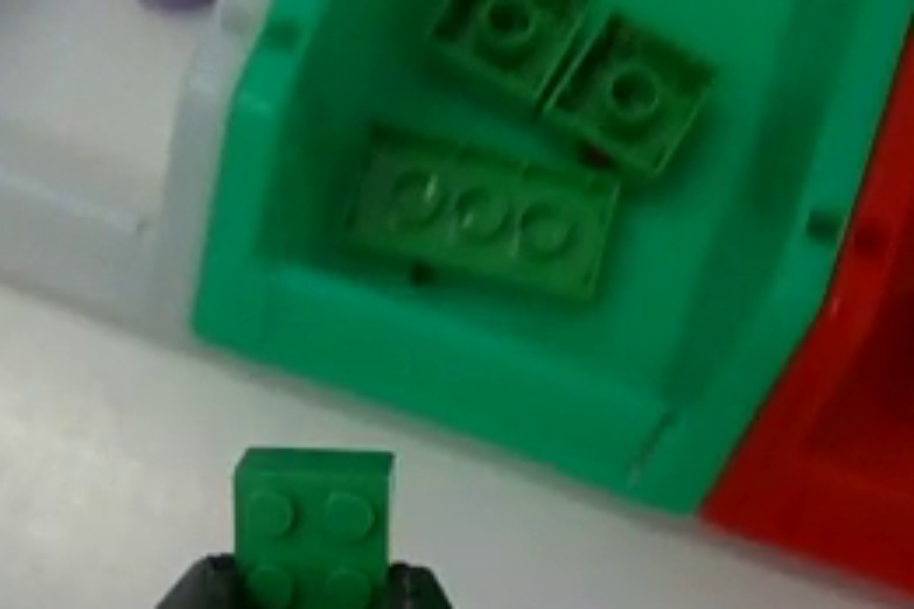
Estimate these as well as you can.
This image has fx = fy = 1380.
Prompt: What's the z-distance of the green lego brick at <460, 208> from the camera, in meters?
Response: approximately 0.334 m

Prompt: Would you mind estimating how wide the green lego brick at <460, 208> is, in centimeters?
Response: approximately 2.9 cm

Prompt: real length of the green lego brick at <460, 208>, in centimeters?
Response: approximately 6.1 cm

